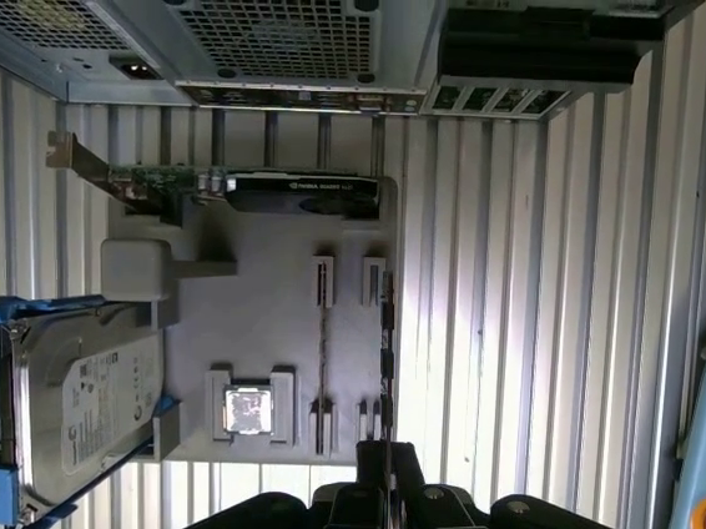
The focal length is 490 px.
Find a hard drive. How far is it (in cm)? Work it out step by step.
Pixel: (71, 373)
Edge pixels: (63, 309), (72, 496)
Size in the image = √((72 - 63)² + (496 - 309)²) = 187 px
True size ≈ 9.9 cm
Distance = focal length × true size / size in the image = 490 × 9.9 / 187 = 25.9 cm
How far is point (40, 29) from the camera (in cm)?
27.0
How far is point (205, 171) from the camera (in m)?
0.284
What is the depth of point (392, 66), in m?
0.269
